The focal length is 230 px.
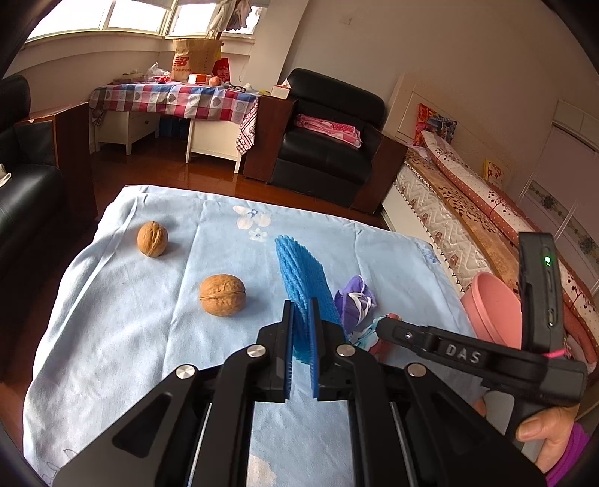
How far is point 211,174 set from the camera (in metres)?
1.32

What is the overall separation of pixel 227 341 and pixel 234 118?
1318 millimetres

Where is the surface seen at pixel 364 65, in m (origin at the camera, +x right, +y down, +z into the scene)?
(0.525, -1.490, 1.400)

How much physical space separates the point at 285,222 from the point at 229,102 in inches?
45.97

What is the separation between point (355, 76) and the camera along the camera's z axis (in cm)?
147.0

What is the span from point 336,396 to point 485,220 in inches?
42.99

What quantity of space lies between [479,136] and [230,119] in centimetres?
221.2

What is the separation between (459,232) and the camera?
773 millimetres

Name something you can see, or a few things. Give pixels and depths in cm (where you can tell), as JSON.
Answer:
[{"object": "blue foam net", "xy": [299, 270]}, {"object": "light blue cloth", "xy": [124, 337], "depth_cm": 13.5}, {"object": "mask", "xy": [354, 299], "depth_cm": 21.6}]

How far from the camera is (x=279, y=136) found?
3.862ft

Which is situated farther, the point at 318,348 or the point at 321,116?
the point at 321,116

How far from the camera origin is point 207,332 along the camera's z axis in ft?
0.56

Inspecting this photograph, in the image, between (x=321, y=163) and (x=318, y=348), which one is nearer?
(x=318, y=348)

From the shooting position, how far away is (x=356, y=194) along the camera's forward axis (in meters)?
1.40

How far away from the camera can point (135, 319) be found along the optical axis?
15.1 centimetres

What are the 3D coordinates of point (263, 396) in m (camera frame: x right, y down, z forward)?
(-0.012, 0.049, 0.064)

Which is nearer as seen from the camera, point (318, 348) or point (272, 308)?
point (318, 348)

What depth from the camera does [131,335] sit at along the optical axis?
0.456 feet
